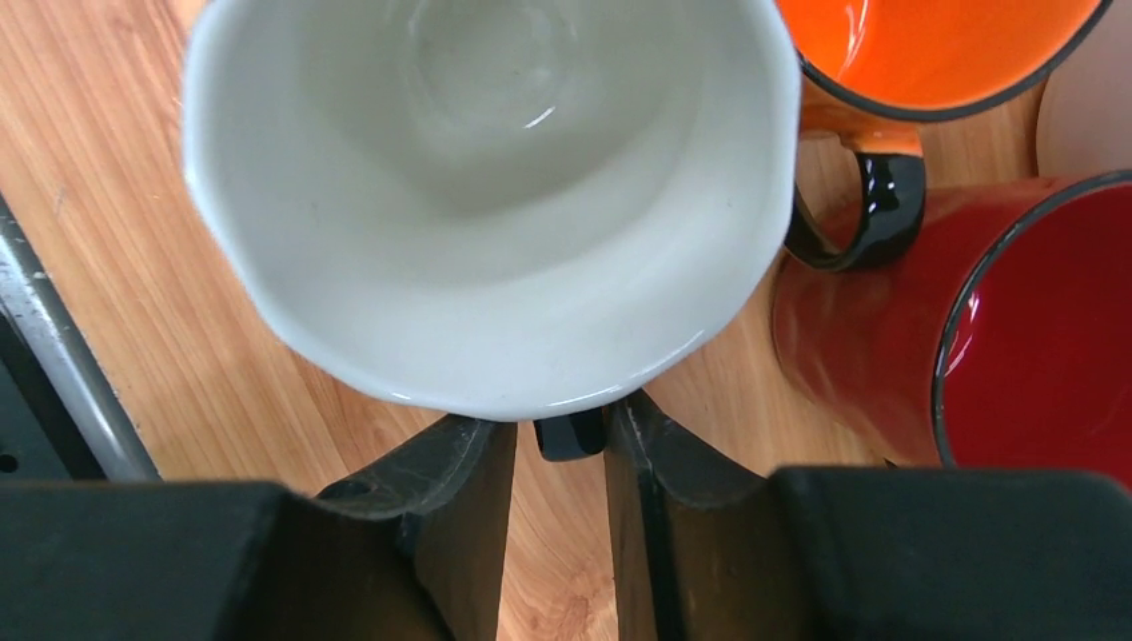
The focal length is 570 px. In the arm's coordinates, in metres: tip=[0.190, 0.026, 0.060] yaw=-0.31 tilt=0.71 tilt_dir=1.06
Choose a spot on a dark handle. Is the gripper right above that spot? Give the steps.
Dark handle: pixel (572, 438)
Spot straight below the gripper: (537, 386)
Error right in the picture: about 0.005 m
Error up in the picture: about -0.005 m
Picture right, in the arm's axes = (cos(yaw), sin(yaw)) = (cos(-0.31), sin(-0.31)) = (0.952, -0.305)
Picture up, in the arm's axes = (-sin(yaw), cos(yaw)) = (0.305, 0.952)
Move = error right * picture right + error up * picture up = 0.005 * (0.952, -0.305) + (-0.005) * (0.305, 0.952) = (0.003, -0.006) m
Goal = tip + move = (0.190, 0.026) + (0.003, -0.006) = (0.193, 0.020) m
Length of the move = sqrt(0.003^2 + (-0.006)^2) = 0.007 m
Lined up (within 0.02 m)? 0.007 < 0.02, so yes
